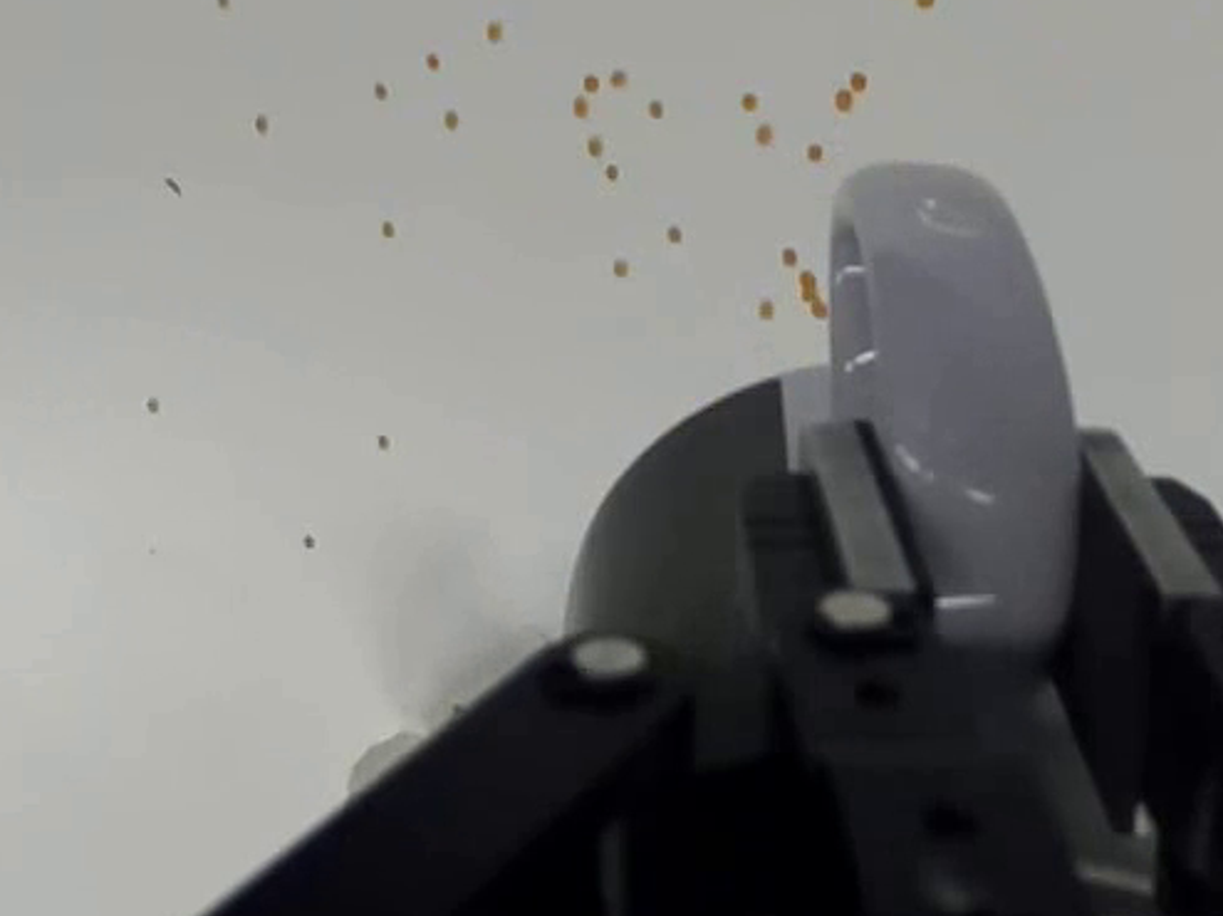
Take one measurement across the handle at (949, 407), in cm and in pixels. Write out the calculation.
Real span ≈ 2.4 cm
Opposite edges: (825, 407), (1073, 407)
Apparent span = 1073 - 825 = 248 px
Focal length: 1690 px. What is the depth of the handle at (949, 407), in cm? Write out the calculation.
Distance = focal length × real span / apparent span = 1690 × 2.4 / 248 = 16.4 cm
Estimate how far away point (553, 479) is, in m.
0.48
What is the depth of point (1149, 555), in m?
0.14
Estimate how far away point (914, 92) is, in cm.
39.0
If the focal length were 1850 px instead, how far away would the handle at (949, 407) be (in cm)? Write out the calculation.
Distance = focal length × real span / apparent span = 1850 × 2.4 / 248 = 17.9 cm
